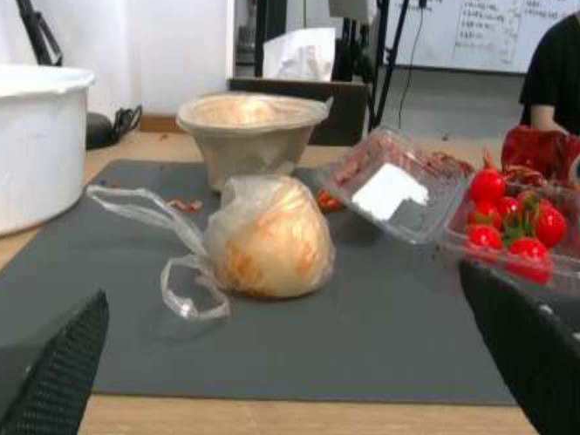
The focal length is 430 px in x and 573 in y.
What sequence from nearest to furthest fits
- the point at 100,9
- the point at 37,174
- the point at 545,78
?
1. the point at 37,174
2. the point at 100,9
3. the point at 545,78

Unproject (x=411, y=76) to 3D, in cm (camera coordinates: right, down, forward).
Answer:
(73.3, -64.5, 274.1)

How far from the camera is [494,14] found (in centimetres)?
258.2

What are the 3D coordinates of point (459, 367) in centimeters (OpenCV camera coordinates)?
(9.2, 6.2, 24.1)

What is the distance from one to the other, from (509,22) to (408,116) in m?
0.65

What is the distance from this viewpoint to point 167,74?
2.398 ft

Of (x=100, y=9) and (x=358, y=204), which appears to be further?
(x=100, y=9)

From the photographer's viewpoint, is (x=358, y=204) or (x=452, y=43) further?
(x=452, y=43)

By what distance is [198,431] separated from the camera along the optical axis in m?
0.18

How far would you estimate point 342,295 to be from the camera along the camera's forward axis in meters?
0.29

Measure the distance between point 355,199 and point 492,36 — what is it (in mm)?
2618

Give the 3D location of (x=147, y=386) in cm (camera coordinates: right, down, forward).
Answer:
(-7.0, 6.3, 20.0)

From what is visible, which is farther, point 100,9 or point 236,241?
point 100,9

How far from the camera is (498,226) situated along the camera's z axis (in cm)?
38.4

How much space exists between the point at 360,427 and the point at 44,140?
29.7cm

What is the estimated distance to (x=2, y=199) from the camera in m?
0.32

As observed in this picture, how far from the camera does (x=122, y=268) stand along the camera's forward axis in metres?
0.30

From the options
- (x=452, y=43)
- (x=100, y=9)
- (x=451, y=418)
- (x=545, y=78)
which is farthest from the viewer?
(x=452, y=43)

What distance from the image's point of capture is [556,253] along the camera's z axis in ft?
1.20

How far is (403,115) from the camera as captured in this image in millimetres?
2835

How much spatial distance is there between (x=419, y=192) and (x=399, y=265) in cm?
11.1

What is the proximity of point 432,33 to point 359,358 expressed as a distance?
8.512 feet

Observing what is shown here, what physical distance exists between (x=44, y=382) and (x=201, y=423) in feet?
0.39
